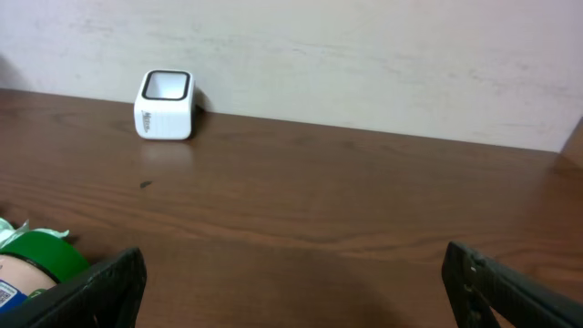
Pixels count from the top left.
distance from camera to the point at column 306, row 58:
53 cm
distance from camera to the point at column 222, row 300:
26 cm
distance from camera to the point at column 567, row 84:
52 cm
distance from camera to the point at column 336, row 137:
56 cm
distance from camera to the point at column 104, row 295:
8 cm
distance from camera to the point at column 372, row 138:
57 cm
